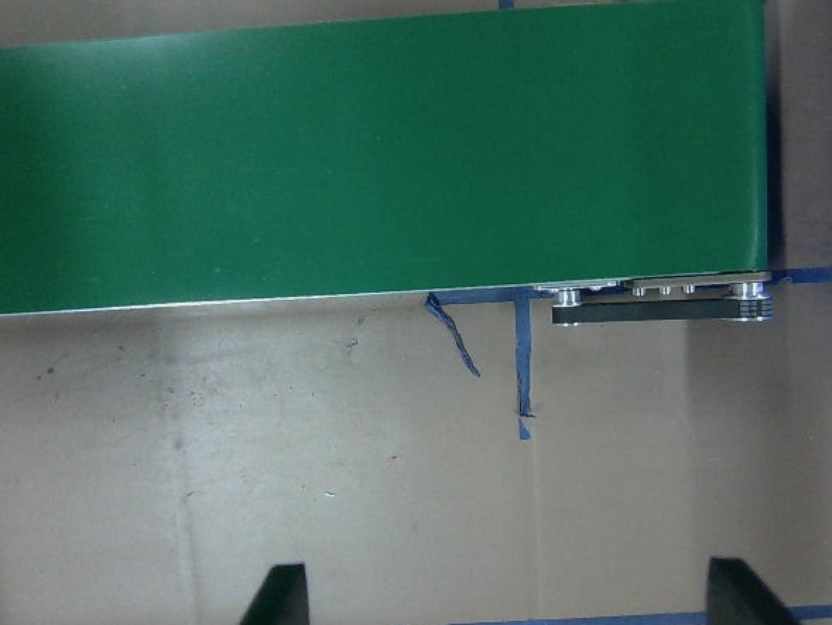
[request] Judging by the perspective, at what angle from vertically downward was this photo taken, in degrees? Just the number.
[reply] 6
